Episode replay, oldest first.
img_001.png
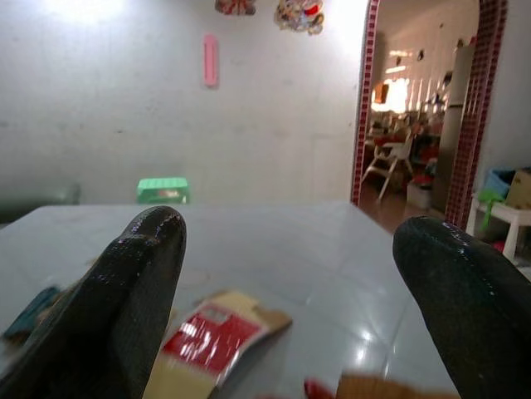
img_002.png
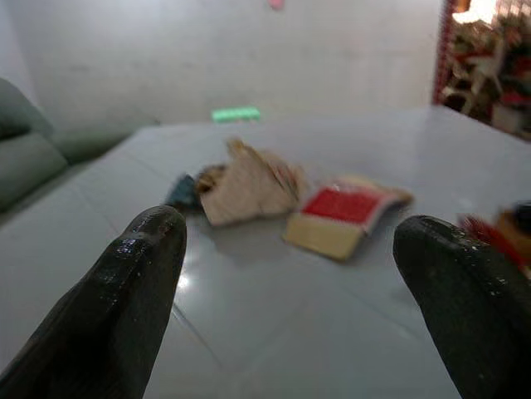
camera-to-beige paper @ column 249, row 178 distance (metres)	0.361
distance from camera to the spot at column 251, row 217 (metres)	0.378
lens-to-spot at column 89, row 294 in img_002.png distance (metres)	0.064
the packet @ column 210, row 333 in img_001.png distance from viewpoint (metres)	0.329
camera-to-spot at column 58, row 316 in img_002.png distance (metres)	0.062
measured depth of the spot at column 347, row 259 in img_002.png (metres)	0.303
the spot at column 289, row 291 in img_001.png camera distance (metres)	0.452
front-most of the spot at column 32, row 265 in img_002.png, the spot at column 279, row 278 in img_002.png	spot at column 279, row 278 in img_002.png
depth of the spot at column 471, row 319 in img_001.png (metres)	0.070
